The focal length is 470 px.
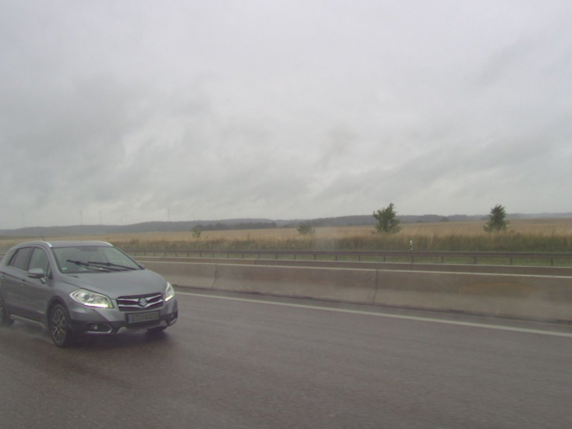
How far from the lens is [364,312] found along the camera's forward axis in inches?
397

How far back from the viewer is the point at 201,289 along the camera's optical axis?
15329 mm

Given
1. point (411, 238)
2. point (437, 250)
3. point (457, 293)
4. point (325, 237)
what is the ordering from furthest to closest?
point (325, 237) > point (411, 238) > point (437, 250) > point (457, 293)

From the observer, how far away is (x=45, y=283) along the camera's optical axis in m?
8.71

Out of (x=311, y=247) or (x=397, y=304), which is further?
(x=311, y=247)

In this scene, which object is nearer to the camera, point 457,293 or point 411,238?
point 457,293

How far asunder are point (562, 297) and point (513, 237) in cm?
2290

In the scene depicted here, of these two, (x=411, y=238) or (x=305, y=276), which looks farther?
(x=411, y=238)

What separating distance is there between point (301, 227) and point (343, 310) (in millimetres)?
37936

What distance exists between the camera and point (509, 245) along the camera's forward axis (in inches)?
1146

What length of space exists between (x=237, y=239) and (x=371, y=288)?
36.6 meters

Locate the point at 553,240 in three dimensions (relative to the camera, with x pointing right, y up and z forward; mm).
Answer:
(15889, -1499, 27900)

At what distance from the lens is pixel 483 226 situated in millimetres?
35981

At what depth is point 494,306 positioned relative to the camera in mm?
9297

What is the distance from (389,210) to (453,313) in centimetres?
3299

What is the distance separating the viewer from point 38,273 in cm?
869

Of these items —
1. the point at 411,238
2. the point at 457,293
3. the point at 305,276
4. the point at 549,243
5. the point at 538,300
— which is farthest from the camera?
the point at 411,238

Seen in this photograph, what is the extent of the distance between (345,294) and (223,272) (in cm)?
474

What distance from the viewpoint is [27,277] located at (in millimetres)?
8634

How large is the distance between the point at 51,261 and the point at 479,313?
8.41 metres

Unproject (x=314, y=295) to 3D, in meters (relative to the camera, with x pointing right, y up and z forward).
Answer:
(0.75, -2.06, 12.21)

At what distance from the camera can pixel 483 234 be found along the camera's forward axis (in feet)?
102

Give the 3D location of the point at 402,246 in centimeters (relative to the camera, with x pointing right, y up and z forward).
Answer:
(841, -225, 3383)
